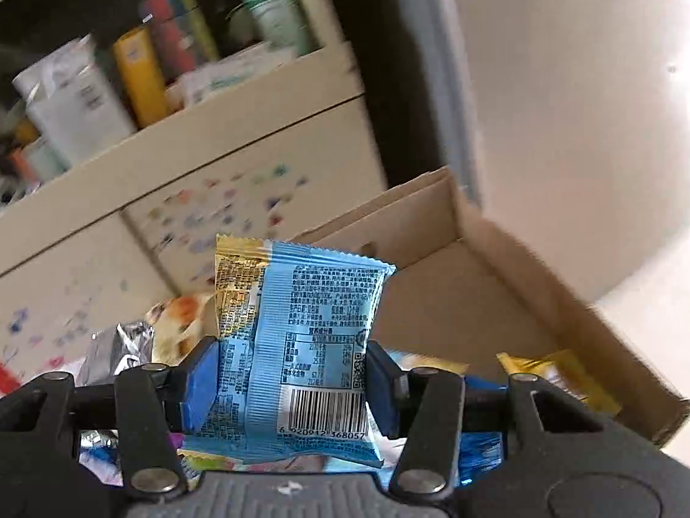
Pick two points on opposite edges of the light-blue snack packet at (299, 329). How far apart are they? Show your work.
Physical size ≈ 6.5 cm
Endpoints: (282, 458), (310, 247)
Apparent size = √((310 − 282)² + (458 − 247)²) = 213 px
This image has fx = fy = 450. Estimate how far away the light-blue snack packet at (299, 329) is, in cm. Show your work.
Distance from the camera = focal length × physical size / apparent size = 450 × 6.5 / 213 = 13.7 cm
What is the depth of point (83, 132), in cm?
38.3
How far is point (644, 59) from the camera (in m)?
0.369
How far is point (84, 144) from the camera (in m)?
0.391
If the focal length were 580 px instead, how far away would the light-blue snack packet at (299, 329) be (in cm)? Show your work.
Distance from the camera = focal length × physical size / apparent size = 580 × 6.5 / 213 = 17.7 cm
